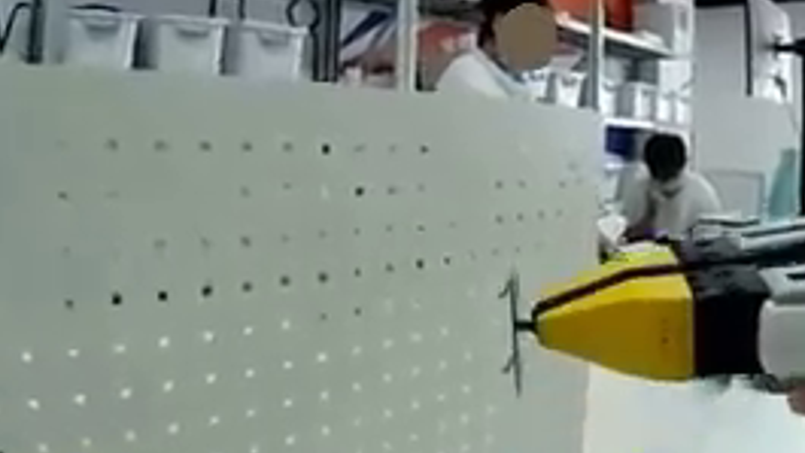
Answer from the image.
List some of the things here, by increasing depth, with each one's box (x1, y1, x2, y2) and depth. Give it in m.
white storage bin: [64, 3, 140, 70]; 1.887 m
white storage bin: [137, 15, 225, 76]; 2.078 m
white storage bin: [225, 21, 307, 79]; 2.266 m
white storage bin: [611, 82, 659, 122]; 4.222 m
white storage bin: [635, 3, 696, 55]; 4.760 m

